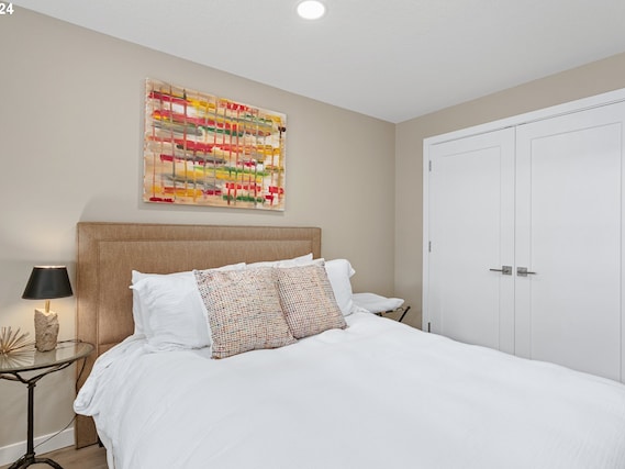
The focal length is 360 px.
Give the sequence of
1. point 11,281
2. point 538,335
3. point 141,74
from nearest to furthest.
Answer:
point 11,281, point 141,74, point 538,335

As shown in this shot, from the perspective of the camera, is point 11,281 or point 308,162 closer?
point 11,281

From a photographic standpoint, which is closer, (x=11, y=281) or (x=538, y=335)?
(x=11, y=281)

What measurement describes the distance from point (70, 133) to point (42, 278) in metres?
0.85

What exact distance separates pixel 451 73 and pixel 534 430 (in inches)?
93.4

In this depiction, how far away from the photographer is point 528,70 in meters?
2.60

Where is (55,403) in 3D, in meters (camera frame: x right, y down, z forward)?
(-1.45, 0.96, 2.07)

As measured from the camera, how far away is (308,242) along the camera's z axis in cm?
306

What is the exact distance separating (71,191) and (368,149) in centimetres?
251

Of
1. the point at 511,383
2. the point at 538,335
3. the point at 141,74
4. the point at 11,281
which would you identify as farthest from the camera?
the point at 538,335

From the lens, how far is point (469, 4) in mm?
1873

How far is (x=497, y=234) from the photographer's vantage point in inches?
118

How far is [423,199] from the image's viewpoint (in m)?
3.53

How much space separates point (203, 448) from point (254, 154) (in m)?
2.10

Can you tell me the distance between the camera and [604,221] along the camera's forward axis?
2418mm

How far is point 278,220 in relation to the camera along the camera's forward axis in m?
2.95

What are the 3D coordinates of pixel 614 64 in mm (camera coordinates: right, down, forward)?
(1980, -1116, 2375)

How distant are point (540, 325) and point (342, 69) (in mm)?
2401

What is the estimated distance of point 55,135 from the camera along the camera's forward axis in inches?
80.6

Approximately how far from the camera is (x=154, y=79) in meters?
2.34

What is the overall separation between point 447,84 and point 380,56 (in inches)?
28.7

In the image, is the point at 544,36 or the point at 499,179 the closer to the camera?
the point at 544,36

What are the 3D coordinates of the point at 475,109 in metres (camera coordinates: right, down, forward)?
(1.40, -1.08, 3.13)
